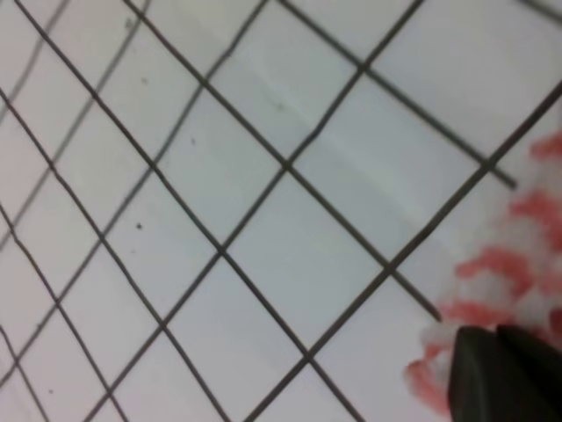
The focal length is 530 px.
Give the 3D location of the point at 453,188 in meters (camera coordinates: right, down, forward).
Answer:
(0.050, -0.010, 0.148)

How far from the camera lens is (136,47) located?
0.21 meters

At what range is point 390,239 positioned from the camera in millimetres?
156

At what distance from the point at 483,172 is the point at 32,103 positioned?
19.8cm

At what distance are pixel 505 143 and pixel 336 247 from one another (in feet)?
0.18

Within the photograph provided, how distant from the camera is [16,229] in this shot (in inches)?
9.85

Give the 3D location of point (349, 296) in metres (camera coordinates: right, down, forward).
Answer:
(0.024, 0.021, 0.163)

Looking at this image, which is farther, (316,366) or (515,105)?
(316,366)

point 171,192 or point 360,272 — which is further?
point 171,192

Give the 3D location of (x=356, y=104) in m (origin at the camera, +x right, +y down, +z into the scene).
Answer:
(0.026, -0.037, 0.162)

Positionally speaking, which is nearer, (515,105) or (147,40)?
(515,105)

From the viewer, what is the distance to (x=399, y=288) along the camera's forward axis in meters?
0.15

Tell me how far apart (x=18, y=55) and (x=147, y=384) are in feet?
0.54

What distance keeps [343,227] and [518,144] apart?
53 millimetres

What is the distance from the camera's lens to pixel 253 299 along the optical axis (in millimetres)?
181

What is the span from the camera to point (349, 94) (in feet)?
0.54

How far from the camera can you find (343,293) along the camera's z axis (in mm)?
164

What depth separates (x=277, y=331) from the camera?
0.577 ft

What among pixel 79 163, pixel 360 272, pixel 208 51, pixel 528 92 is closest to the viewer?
pixel 528 92

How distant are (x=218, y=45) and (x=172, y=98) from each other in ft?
0.09

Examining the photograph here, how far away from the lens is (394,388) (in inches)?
6.12

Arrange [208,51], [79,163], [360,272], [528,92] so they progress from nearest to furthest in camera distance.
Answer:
[528,92], [360,272], [208,51], [79,163]

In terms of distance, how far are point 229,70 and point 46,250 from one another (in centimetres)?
11.9
